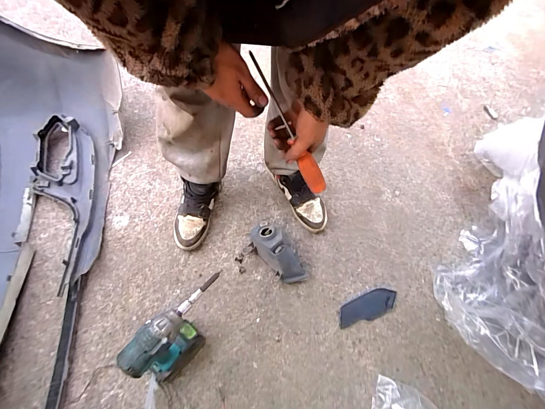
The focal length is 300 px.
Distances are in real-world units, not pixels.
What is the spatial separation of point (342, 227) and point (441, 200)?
1.196ft

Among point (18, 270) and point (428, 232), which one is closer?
point (18, 270)

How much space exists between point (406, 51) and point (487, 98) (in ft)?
4.298

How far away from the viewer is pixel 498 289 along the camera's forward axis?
84.3 cm

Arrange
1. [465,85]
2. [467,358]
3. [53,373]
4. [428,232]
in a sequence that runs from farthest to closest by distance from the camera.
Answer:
[465,85] > [428,232] > [467,358] > [53,373]

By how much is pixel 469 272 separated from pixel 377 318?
12.21 inches

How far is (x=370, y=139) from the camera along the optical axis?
113.5 cm

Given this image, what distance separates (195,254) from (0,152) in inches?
29.03

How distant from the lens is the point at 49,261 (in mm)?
869

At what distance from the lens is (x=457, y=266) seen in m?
0.897

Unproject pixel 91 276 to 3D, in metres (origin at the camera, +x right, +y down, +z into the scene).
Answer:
(-0.514, 0.205, 0.853)

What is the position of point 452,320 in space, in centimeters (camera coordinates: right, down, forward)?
(46.6, 30.1, 77.8)

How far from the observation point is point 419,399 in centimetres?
73.1

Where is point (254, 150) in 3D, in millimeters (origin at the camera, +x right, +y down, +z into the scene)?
(-65, -193, 1086)

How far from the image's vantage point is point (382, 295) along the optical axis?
85.3 centimetres

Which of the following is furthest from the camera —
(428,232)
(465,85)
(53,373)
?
(465,85)

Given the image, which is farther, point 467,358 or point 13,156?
point 13,156

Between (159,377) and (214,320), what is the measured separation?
0.179 meters

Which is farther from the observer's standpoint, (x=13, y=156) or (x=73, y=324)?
(x=13, y=156)

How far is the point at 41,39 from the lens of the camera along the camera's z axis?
0.965 meters

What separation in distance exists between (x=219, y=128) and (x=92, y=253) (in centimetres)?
51.2

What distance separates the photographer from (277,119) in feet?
1.685

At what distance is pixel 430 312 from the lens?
845mm
